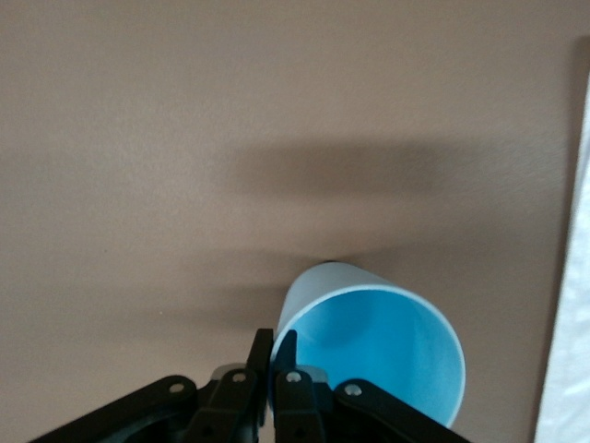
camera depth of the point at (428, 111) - 19.2 centimeters
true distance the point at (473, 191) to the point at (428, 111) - 5.1 centimeters
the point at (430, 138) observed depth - 19.4 centimeters
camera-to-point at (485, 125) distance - 19.3 centimeters
